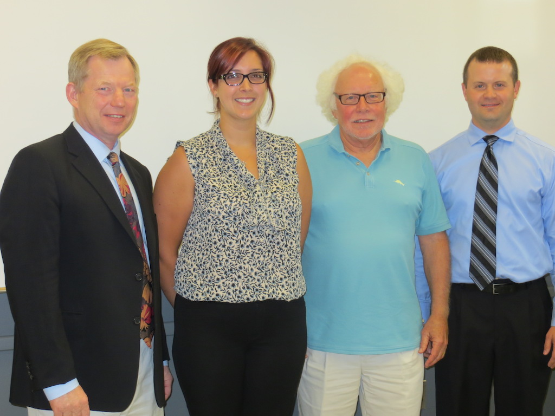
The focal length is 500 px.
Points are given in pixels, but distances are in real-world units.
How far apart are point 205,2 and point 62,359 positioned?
5.25 ft

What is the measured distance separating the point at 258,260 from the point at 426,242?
845 millimetres

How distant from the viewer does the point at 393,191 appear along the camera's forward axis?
6.30ft

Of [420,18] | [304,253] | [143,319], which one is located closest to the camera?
[143,319]

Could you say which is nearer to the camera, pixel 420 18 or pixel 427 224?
pixel 427 224

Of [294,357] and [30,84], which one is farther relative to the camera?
[30,84]

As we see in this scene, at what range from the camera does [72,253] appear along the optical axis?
1.36m

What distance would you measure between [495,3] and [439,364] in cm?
187

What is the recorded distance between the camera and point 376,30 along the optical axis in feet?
8.23

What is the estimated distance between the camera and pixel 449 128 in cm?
269

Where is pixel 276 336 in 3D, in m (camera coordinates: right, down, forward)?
(0.00, 0.42, 1.66)

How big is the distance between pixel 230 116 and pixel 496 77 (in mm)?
1272

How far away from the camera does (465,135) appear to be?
232 centimetres

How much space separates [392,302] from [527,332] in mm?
681

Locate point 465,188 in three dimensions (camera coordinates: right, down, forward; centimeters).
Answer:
(82, -9, 220)

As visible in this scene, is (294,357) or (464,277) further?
(464,277)

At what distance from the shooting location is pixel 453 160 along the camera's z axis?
7.43 ft

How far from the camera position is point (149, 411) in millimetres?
1579

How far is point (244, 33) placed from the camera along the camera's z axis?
7.52 ft

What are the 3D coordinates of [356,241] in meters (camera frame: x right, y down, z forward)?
(0.29, 0.13, 1.86)

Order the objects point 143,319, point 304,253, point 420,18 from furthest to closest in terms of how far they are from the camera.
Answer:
point 420,18, point 304,253, point 143,319

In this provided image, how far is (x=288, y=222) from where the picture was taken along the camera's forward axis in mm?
1675

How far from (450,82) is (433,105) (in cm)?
15
